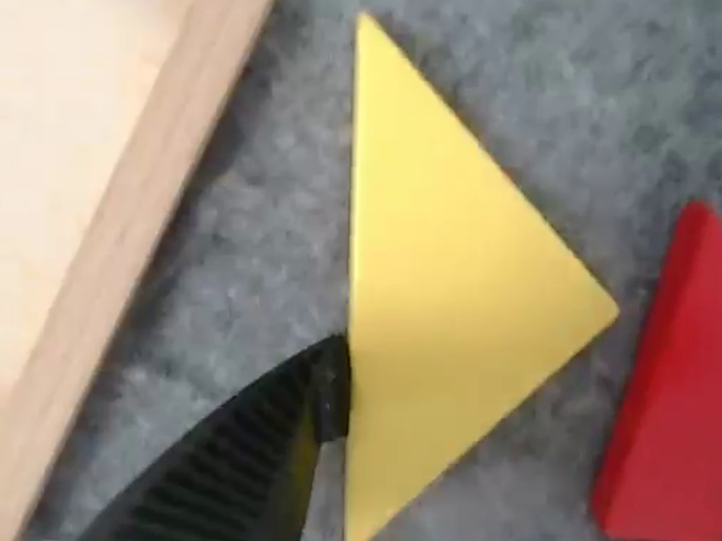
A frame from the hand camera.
**Question:** Estimate depth: the spot at (641, 104).
**Answer:** 0.117 metres.

**Question:** Now find how far the square wooden tray at (144, 217) is from the yellow triangle at (435, 314).
**Answer:** 0.051 metres.

**Question:** For this image, determine the depth of the yellow triangle at (435, 314).
**Answer:** 0.113 metres.

**Question:** Straight-line distance, the spot at (296, 167) to the spot at (440, 497)?
**Answer:** 0.074 metres.

**Question:** Depth to the square wooden tray at (144, 217), please.
**Answer:** 0.105 metres.

**Question:** What's the depth to the spot at (408, 33)?
**Answer:** 0.110 metres.

**Question:** Does the spot at (296, 167) fall at a range of less than 0.05 metres from the camera?
**Answer:** No.

**Question:** I want to know how far the spot at (440, 497) is from the camera.
**Answer:** 0.135 metres.

